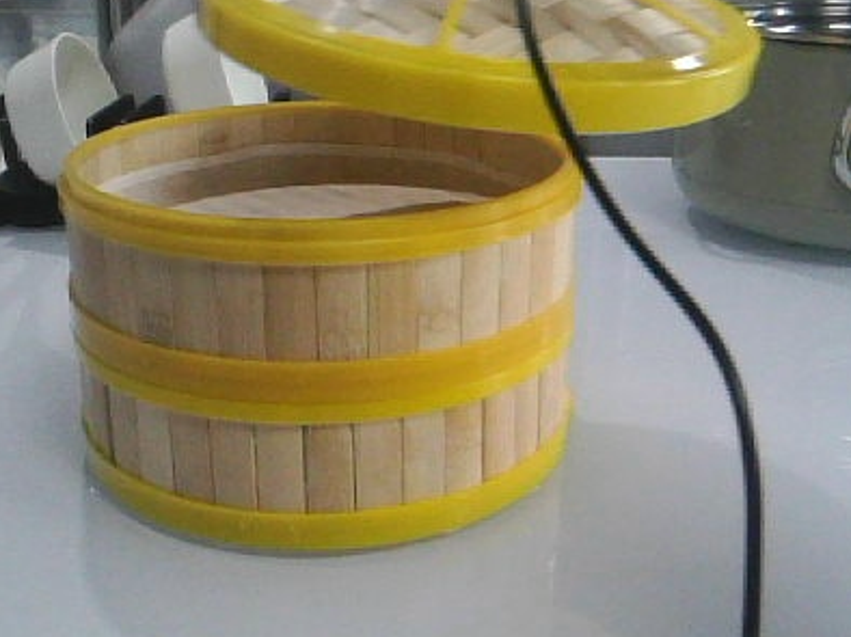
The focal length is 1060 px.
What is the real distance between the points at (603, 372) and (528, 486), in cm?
12.8
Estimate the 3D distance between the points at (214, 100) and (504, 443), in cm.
40.8
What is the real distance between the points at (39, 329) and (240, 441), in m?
0.269
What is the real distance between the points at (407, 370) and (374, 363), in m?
0.012
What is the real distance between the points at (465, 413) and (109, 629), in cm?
14.8
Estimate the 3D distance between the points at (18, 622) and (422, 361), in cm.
16.8
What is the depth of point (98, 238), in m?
0.389
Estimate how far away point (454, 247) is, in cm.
37.0
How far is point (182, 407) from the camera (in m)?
0.389
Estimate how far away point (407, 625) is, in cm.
36.9
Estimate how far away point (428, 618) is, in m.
0.371
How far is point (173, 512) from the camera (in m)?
0.407
